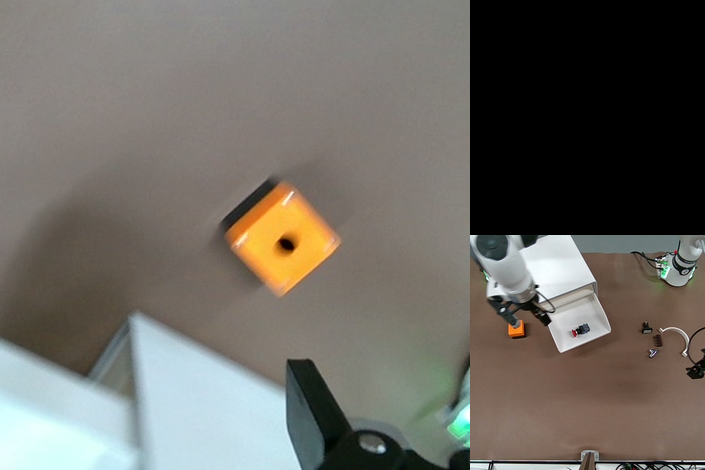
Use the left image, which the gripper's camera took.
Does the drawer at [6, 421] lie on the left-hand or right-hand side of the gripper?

left

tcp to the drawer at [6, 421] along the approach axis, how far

9.1 in

